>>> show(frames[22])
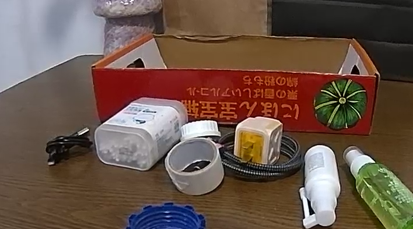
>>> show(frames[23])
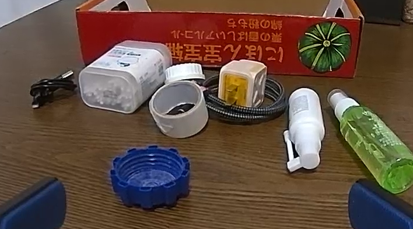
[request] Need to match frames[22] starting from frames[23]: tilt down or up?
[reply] Up
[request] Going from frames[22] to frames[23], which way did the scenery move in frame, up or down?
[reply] Up
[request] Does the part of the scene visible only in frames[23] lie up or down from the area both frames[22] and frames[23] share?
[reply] Down
